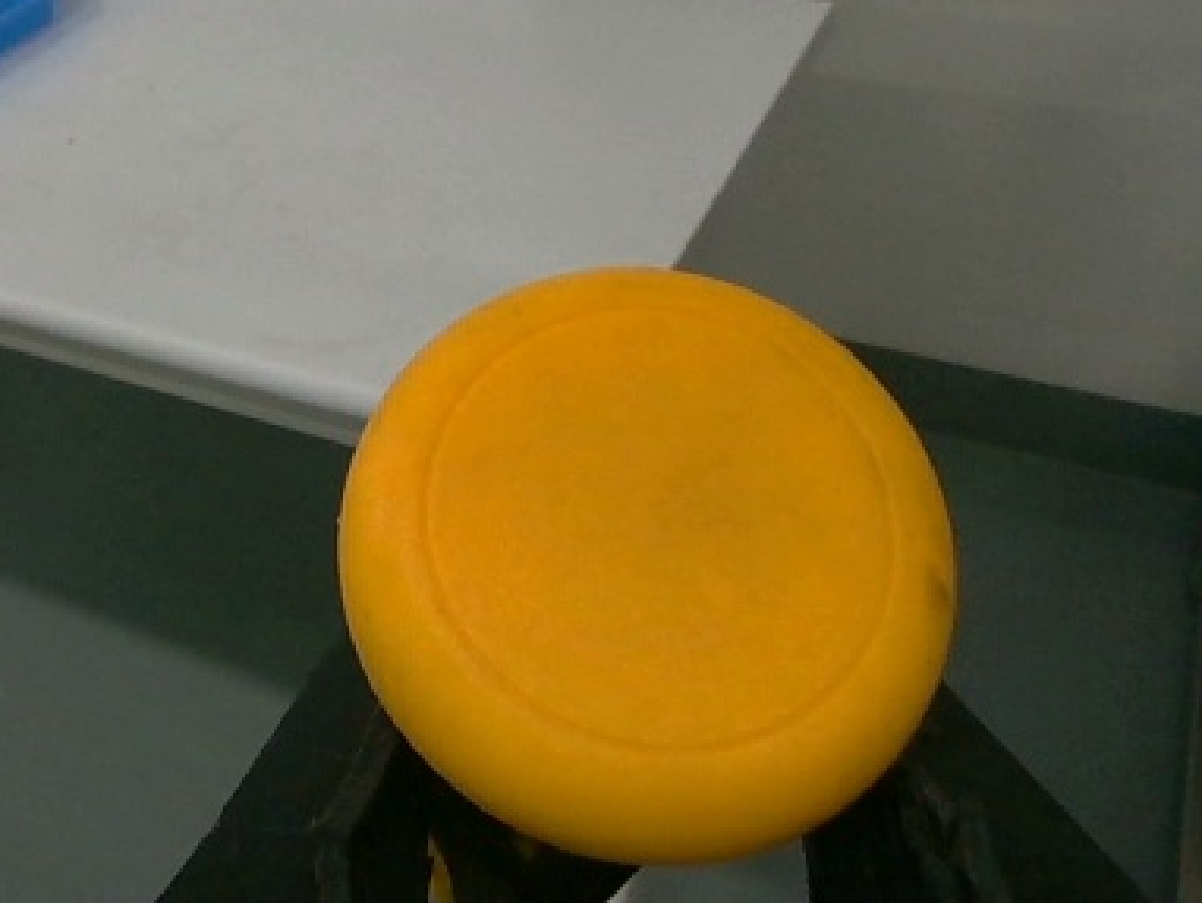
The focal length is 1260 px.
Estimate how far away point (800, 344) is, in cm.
8.2
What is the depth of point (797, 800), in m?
0.067
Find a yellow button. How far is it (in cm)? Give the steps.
Position in the image: (649, 542)
Edge pixels: (341, 567), (951, 567)
Span in pixels = 951 - 341 = 610 px
Physical span: about 3.6 cm
Depth = focal length * physical span / span in pixels = 1260 * 3.6 / 610 = 7.4 cm
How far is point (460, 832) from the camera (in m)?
0.079
